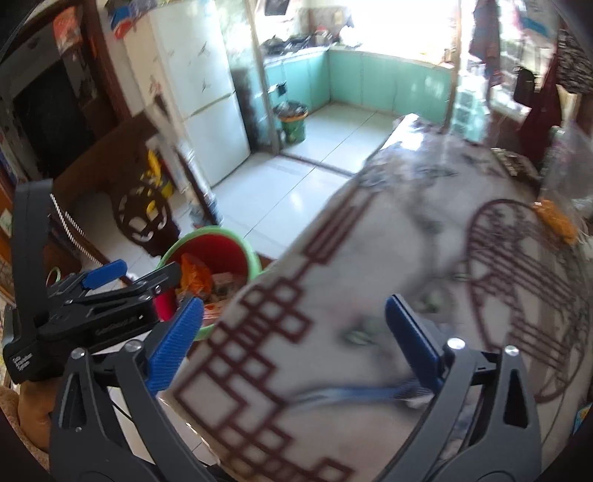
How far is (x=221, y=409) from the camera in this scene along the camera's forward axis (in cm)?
19.5

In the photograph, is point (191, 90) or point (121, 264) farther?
point (191, 90)

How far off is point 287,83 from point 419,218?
210.3cm

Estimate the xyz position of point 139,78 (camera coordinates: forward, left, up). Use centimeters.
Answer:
(110.5, 115.8, 115.2)

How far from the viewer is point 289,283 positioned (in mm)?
299

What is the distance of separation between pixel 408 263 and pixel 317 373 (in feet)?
0.63

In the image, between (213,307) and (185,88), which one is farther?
(185,88)

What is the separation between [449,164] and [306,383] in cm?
52.2

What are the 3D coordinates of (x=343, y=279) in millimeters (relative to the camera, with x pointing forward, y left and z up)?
(294, -64, -62)

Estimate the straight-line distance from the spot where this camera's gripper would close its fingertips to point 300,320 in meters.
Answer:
0.15

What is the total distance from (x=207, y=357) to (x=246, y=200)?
138.3cm

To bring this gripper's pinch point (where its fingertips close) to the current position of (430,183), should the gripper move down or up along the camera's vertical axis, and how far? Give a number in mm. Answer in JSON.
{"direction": "up", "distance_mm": 134}

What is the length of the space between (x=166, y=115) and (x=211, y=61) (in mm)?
1107

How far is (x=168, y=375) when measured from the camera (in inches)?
2.82

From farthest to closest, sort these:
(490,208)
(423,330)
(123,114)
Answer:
(123,114) > (490,208) > (423,330)

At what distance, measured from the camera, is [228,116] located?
59.58 inches

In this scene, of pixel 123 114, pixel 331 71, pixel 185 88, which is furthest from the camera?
pixel 331 71

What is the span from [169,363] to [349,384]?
209 mm

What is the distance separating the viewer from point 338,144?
189.2 cm

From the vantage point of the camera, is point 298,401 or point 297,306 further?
point 297,306

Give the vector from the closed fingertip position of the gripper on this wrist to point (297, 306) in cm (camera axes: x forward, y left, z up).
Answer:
(14.9, -0.2, -5.7)

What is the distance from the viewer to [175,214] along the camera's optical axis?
1.56 m

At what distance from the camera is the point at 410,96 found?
194.9 cm

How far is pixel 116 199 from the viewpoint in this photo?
45.4 cm

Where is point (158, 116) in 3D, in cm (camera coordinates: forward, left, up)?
(45.1, 34.9, 29.6)

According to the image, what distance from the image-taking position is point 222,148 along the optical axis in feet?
5.31

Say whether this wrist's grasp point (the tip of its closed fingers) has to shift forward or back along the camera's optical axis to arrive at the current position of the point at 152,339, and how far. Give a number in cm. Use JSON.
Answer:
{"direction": "back", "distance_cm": 5.4}
